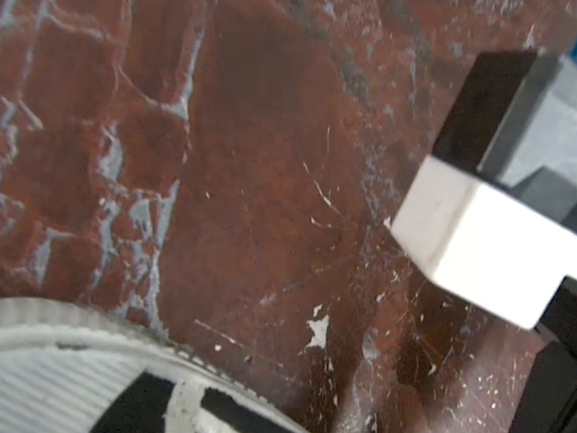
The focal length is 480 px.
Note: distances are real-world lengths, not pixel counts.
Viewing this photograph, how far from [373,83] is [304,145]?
0.145 feet

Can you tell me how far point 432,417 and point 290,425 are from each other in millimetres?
81

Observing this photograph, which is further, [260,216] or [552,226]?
[260,216]

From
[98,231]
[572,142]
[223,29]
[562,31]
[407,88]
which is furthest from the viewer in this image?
[562,31]

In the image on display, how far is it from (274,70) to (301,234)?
2.41 inches

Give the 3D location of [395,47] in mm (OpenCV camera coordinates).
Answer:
(50, -72, 217)

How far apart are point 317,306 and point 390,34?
119 millimetres

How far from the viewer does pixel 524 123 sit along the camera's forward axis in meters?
0.082

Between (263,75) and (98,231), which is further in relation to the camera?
(263,75)

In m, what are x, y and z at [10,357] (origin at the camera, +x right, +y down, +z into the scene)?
(-0.062, 0.030, 0.122)

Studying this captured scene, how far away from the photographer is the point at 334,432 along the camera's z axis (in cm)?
18.2

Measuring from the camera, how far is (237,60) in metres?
0.192

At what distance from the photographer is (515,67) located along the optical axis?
0.086 meters

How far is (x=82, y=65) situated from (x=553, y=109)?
0.490ft

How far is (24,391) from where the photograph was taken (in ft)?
0.394

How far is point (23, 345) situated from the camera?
4.88 inches

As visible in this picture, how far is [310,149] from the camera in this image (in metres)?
0.196

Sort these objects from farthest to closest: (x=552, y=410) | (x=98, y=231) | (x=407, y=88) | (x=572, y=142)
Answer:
(x=407, y=88), (x=98, y=231), (x=552, y=410), (x=572, y=142)

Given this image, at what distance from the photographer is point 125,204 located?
172 millimetres

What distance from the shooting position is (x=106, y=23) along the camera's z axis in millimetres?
179

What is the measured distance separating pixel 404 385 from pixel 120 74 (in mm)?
152

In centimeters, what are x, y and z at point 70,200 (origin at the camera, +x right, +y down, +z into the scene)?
(-6.7, -0.5, 16.7)
